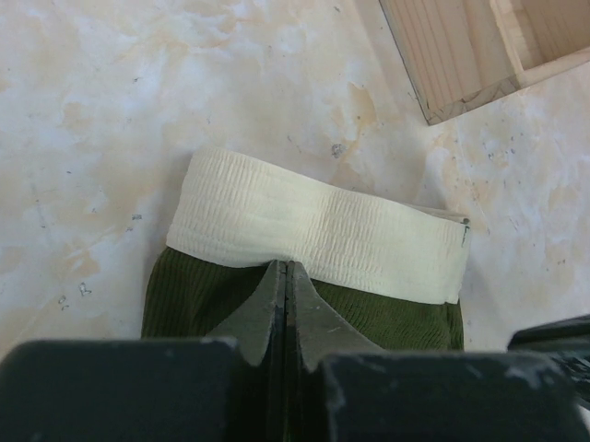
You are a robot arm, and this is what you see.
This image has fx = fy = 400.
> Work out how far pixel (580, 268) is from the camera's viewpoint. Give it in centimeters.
Roughly 25.3 centimeters from the viewpoint.
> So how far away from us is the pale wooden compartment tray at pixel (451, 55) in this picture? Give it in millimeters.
I'd say 179 millimeters.
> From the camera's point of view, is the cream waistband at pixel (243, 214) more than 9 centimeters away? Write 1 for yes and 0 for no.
1
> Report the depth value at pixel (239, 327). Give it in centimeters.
8.5 centimeters from the camera.
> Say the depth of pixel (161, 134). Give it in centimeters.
Around 14.2 centimeters.
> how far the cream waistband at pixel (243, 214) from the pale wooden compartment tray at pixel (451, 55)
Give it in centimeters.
It's about 12.1 centimeters.
